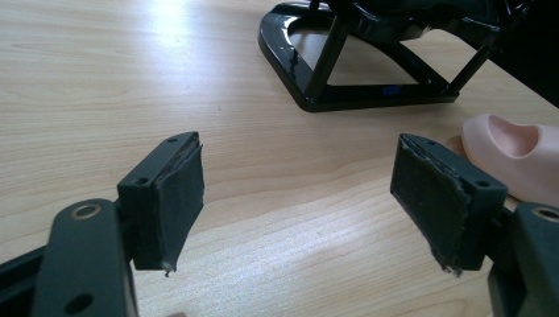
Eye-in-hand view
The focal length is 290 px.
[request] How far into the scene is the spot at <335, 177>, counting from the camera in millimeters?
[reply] Close to 241 mm.
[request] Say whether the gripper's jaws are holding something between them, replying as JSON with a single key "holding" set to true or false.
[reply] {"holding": false}
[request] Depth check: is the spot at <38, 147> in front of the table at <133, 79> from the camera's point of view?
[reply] Yep.
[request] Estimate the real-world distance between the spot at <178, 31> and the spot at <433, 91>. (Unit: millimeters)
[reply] Straight line: 333 mm.
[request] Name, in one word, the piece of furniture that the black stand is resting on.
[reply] Table
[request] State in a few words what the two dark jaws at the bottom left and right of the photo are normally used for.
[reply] Gripping objects
